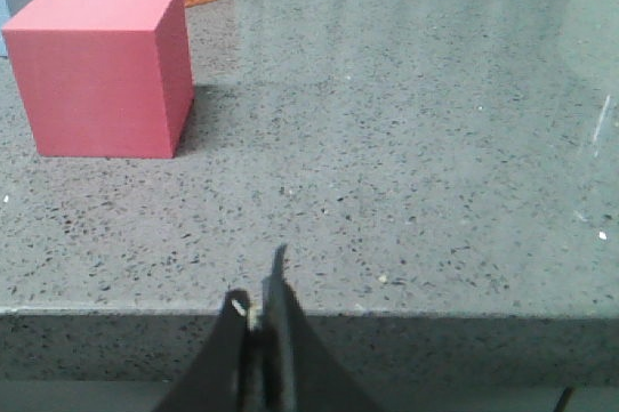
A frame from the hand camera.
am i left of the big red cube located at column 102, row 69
No

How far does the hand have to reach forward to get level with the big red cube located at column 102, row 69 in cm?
13.1cm

